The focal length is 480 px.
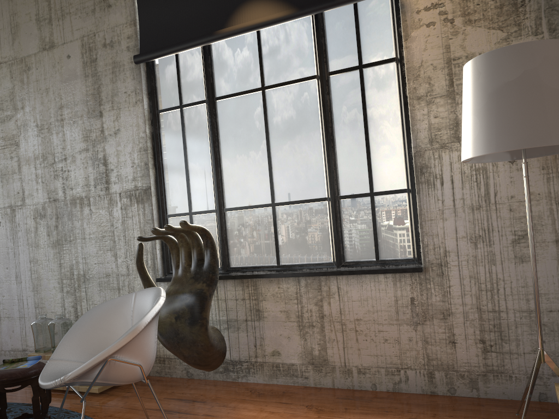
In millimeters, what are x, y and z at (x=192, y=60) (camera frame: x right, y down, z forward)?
(-828, -1563, 4602)

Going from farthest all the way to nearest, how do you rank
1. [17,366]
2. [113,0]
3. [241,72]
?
[113,0]
[241,72]
[17,366]

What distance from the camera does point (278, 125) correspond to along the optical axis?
4.26 m

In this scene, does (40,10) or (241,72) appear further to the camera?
(40,10)

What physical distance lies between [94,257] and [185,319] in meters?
1.78

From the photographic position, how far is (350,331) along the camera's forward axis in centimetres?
393

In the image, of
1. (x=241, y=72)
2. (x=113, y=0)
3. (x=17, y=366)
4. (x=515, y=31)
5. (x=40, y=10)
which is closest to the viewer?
(x=515, y=31)

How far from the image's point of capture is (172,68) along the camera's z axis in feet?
15.4

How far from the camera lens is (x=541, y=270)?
334 cm

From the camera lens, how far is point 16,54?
5458 millimetres

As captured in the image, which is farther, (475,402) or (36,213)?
(36,213)

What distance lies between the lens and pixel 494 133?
8.62ft

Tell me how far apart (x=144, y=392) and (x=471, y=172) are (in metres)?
3.31

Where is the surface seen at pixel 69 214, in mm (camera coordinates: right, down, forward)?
(-2257, -118, 5202)

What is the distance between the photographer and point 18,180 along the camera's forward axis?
18.1ft

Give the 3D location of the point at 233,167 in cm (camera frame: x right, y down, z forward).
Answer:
(-42, -53, 446)

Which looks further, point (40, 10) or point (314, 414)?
point (40, 10)

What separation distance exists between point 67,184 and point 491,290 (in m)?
4.27

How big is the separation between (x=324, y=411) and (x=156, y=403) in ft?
4.69

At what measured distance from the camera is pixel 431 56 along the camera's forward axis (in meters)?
3.59

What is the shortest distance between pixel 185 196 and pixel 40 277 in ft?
6.93

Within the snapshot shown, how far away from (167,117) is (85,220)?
1434mm

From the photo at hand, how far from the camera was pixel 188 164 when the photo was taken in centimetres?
466
